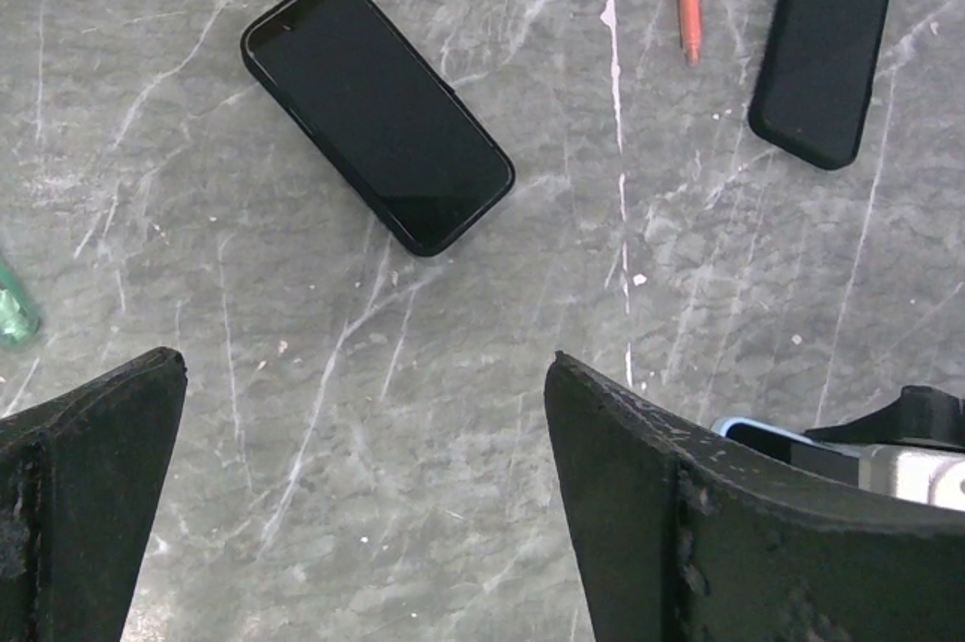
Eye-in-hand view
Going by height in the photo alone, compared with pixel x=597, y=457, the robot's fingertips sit higher.
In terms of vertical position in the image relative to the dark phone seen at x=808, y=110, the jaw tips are further down.
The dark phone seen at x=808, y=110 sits 15.6 in from the gripper's fingertips.
